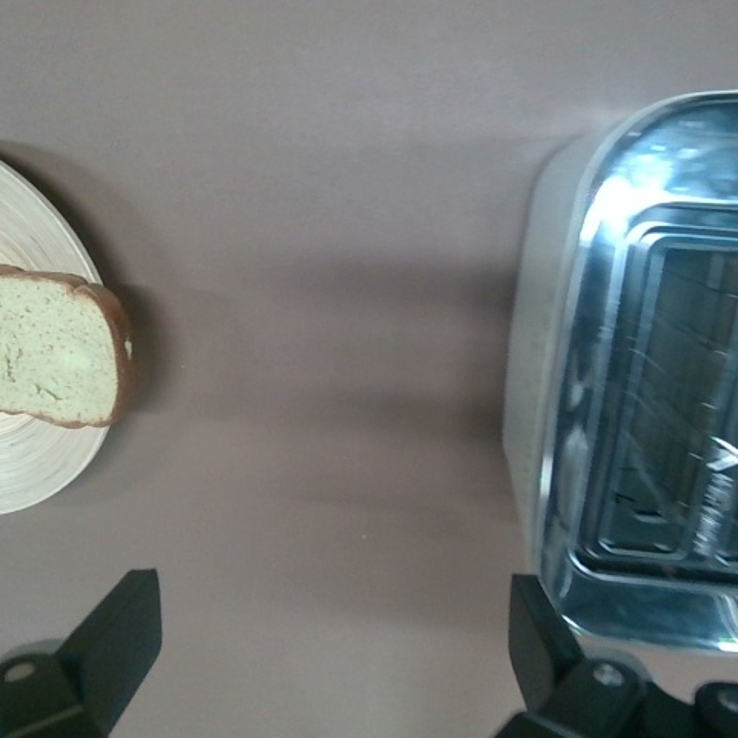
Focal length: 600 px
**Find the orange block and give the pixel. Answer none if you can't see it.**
none

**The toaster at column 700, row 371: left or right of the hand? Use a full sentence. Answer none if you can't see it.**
To line up with the toaster at column 700, row 371, the gripper must shift right.

